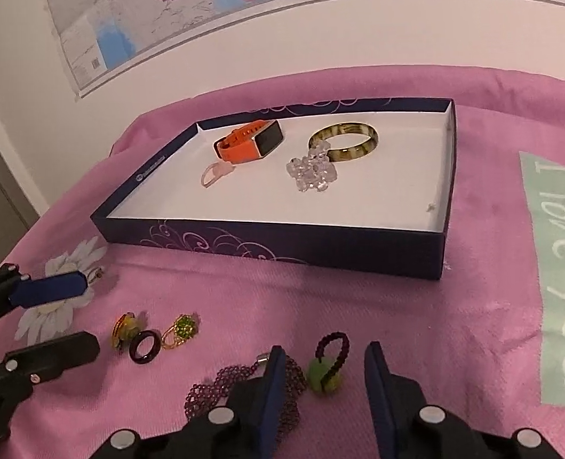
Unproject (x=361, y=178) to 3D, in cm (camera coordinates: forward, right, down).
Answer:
(23.7, 5.8, -3.9)

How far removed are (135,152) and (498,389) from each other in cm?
56.5

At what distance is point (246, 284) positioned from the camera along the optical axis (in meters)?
0.189

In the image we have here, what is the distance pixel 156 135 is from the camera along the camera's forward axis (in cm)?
54.3

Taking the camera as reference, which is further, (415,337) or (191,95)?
(191,95)

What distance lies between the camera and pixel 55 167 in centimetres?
89.8

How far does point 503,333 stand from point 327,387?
0.271 feet

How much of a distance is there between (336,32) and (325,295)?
32.8cm

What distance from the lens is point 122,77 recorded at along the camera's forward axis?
52.8 cm

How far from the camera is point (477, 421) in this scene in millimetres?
91

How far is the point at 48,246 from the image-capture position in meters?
0.353

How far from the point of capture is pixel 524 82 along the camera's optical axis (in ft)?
0.833

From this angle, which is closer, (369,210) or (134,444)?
(134,444)

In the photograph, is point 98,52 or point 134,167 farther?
point 98,52

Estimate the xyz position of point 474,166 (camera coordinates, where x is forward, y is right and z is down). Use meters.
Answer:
(0.212, 0.141, -0.052)

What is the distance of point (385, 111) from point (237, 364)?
0.253 m

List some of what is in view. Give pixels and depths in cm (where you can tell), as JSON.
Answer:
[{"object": "purple bead bracelet", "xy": [228, 376]}, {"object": "pink cloth", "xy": [480, 279], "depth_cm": 14.1}, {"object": "dark blue tray", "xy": [278, 247], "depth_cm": 18.4}]

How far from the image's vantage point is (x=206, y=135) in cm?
39.3
